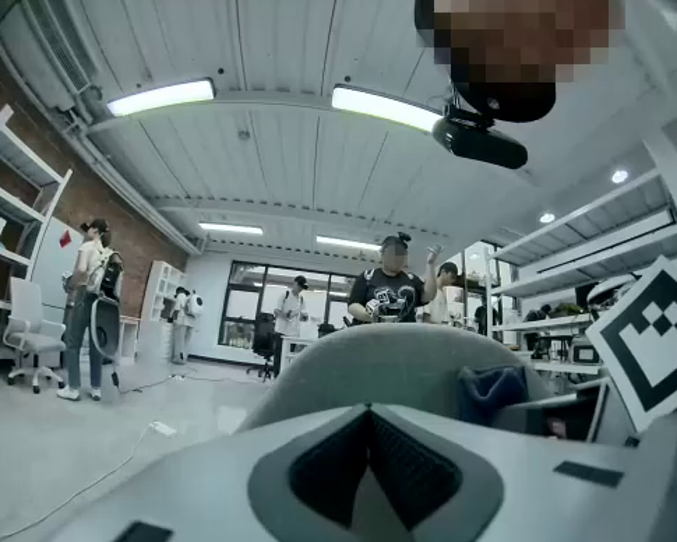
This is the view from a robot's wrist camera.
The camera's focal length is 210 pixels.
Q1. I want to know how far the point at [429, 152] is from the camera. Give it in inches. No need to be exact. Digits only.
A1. 86

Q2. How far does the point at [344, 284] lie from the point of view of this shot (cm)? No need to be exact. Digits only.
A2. 523

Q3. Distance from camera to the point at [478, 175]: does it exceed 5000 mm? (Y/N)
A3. N

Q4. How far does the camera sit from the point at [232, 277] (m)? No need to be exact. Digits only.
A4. 4.87

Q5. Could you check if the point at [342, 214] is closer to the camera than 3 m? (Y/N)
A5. N

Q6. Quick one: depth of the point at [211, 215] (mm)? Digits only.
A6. 3910

